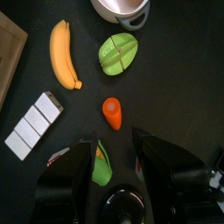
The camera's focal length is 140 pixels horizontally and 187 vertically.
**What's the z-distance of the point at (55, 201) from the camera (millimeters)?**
69 millimeters

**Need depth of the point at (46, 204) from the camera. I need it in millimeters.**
69 millimeters

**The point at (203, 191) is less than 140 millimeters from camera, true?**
yep

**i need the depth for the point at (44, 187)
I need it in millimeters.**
69 millimeters

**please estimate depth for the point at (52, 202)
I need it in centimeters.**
6.9 centimeters

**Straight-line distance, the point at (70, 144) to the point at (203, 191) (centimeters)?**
25.0 centimeters

